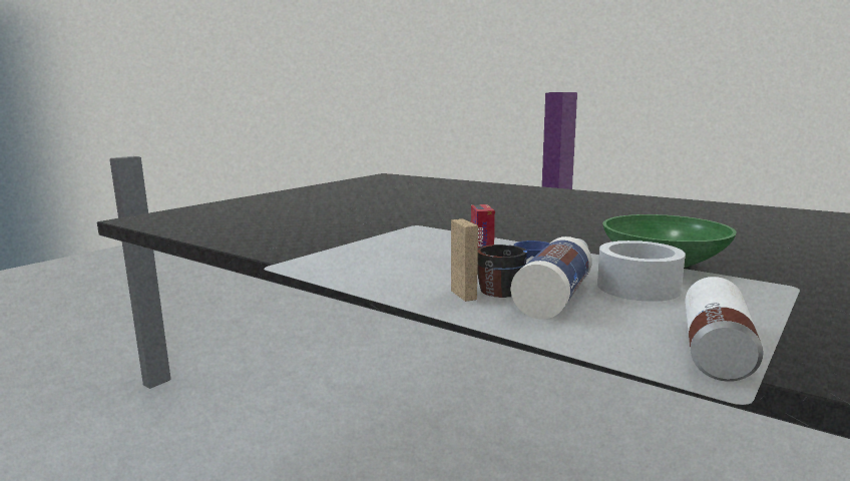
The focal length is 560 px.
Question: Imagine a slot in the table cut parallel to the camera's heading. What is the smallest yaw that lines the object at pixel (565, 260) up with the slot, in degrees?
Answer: approximately 27°

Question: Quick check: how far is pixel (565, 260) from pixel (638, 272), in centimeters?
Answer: approximately 9.4 cm

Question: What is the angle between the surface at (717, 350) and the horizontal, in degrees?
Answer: approximately 90°

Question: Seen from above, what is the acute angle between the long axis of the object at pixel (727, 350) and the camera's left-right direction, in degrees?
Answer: approximately 68°

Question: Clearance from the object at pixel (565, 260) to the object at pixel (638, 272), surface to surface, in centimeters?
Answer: approximately 0.9 cm

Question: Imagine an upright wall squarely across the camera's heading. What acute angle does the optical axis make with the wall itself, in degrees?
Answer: approximately 76°

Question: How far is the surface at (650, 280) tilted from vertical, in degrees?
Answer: approximately 0°

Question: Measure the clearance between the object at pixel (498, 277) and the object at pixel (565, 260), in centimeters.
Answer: approximately 0.6 cm

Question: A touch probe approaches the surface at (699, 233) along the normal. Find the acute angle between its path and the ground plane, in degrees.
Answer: approximately 40°

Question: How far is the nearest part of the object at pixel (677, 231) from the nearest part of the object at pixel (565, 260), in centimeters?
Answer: approximately 4.7 cm

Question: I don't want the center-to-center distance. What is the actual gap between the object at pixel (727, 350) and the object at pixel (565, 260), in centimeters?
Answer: approximately 11.0 cm

